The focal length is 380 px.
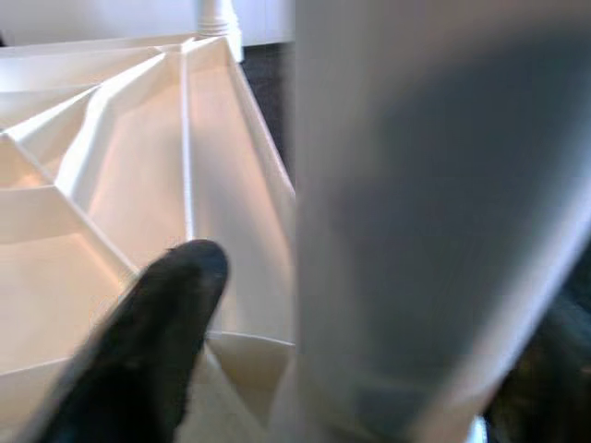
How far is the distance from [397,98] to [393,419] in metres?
0.054

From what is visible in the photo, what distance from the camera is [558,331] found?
0.061 metres

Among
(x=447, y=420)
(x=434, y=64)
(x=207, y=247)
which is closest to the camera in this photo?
(x=434, y=64)

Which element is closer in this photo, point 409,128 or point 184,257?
point 409,128

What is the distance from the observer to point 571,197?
0.051 metres

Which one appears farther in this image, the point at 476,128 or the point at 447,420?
the point at 447,420

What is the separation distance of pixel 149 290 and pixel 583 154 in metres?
0.071

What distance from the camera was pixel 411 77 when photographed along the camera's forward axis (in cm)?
5.7

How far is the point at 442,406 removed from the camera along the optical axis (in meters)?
0.062

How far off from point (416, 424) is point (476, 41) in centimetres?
5.9

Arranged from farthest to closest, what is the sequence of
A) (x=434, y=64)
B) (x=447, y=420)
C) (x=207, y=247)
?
1. (x=207, y=247)
2. (x=447, y=420)
3. (x=434, y=64)

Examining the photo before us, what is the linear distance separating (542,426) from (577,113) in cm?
4.9

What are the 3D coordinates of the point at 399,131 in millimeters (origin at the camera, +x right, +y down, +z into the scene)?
(17, -14, 59)

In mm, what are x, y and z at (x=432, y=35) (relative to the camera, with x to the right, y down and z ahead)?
(15, -20, 41)

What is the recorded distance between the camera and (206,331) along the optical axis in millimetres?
79

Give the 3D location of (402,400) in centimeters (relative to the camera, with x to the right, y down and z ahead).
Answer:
(1.8, 3.0, 6.2)

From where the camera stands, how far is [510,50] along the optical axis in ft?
0.126

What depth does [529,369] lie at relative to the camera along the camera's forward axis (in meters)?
0.062

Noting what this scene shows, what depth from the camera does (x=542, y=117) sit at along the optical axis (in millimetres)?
44

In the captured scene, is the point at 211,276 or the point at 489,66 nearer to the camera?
the point at 489,66

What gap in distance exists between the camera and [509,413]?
0.064 metres
